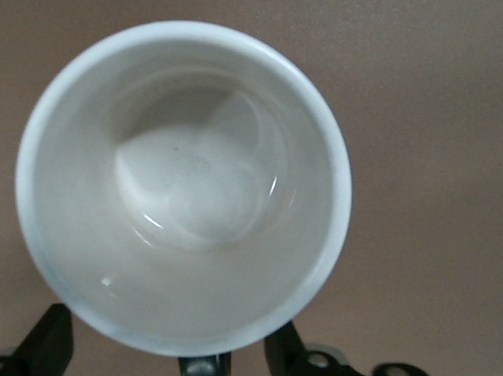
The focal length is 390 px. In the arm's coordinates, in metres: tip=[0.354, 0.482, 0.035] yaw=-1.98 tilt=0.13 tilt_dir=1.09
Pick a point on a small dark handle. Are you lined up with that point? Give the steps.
Small dark handle: pixel (204, 371)
Where the gripper would land: (181, 280)
Offset right in the image ≈ 0.017 m
Offset up in the image ≈ -0.013 m
Image right, in the arm's axes = (cos(yaw), sin(yaw)) = (cos(-1.98), sin(-1.98)) = (-0.398, -0.917)
Image up, in the arm's axes = (-sin(yaw), cos(yaw)) = (0.917, -0.398)
Move = offset right × image right + offset up × image up = 0.017 × (-0.398, -0.917) + (-0.013) × (0.917, -0.398) = (-0.019, -0.010) m
Target = tip + move = (0.354, 0.482) + (-0.019, -0.010) = (0.335, 0.472) m
Distance to move = √((-0.019)² + (-0.010)²) = 0.021 m
Lined up (within 0.02 m)? 0.021 ≥ 0.02, so no
